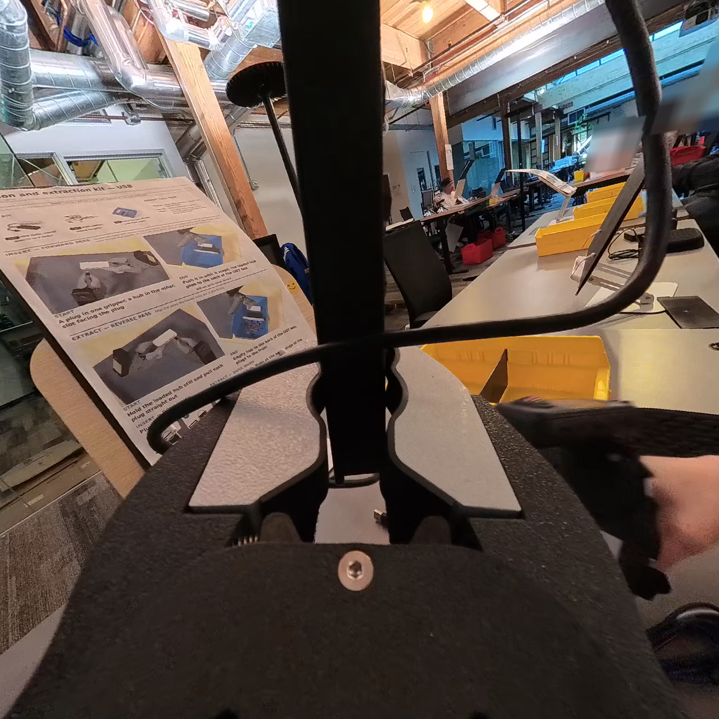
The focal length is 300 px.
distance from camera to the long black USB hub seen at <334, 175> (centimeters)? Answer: 7.2 centimeters.
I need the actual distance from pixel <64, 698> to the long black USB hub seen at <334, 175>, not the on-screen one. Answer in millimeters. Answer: 98 millimeters.
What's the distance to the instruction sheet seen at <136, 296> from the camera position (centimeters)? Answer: 36.7 centimeters.
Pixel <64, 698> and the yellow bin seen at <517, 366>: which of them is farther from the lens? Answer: The yellow bin seen at <517, 366>.
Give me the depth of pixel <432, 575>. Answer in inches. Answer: 1.9 inches.
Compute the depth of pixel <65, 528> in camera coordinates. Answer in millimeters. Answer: 1727 millimeters.
